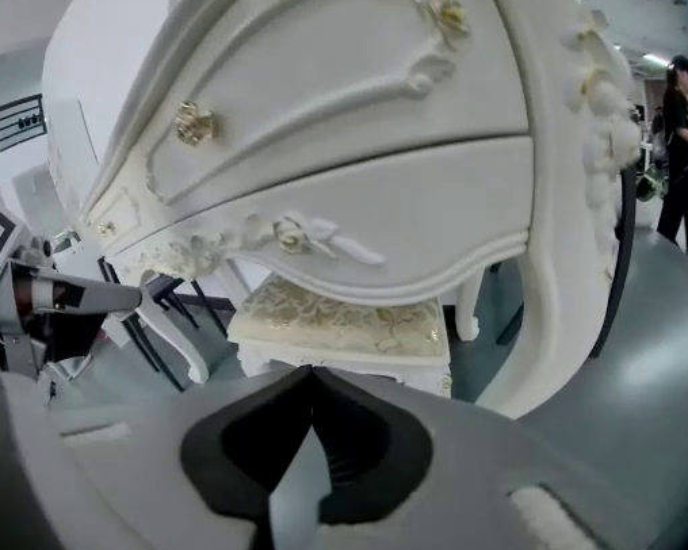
What's the depth to the spot at pixel (222, 302)? [cm] About 105.2 cm.
depth of the spot at pixel (333, 286)
[cm] About 15.5 cm.
Camera distance of the spot at pixel (415, 409)? [cm] About 6.8 cm.
How far back from the lens is the spot at pixel (188, 290)? [cm] About 114.3 cm.
What's the length of the vector from the spot at pixel (222, 302) to the spot at pixel (415, 409)? [cm] About 122.6 cm.
What distance is there between the spot at pixel (252, 128) and the spot at pixel (188, 290)? [cm] About 144.8 cm.
Is distance camera to the spot at pixel (471, 161) smaller than 4 cm? No.
